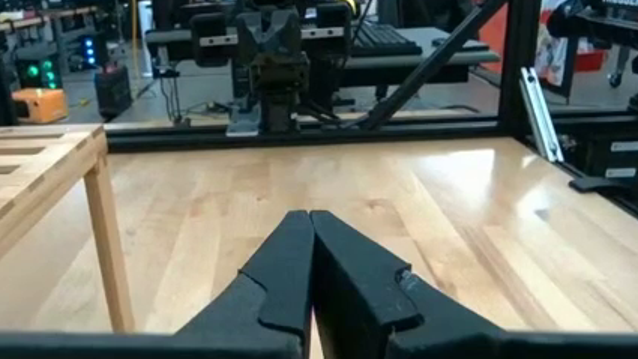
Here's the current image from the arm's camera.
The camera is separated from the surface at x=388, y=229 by 511 mm.
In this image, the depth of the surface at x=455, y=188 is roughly 604 mm.
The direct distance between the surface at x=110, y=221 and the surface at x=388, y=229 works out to 296 mm.
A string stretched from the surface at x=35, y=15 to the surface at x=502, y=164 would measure 5109 mm.
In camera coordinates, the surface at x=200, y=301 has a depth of 398 mm.
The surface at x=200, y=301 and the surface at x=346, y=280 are 345 mm apart.
